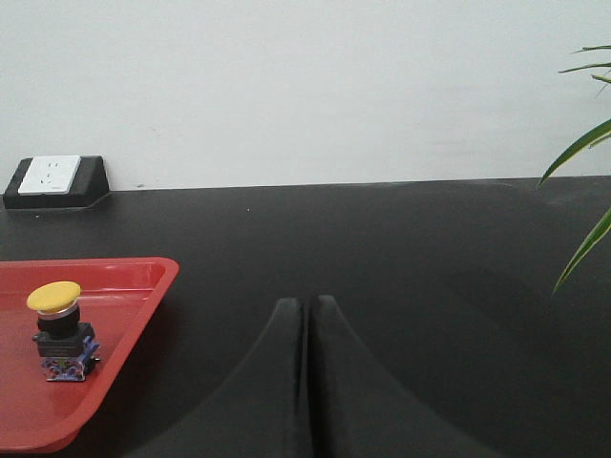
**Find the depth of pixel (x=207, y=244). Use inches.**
25.4 in.

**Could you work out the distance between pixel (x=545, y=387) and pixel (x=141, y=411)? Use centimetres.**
30.7 cm.

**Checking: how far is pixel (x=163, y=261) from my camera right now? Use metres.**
0.524 m.

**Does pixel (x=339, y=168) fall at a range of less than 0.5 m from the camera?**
No.

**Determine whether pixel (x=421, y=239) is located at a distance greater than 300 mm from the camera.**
Yes.

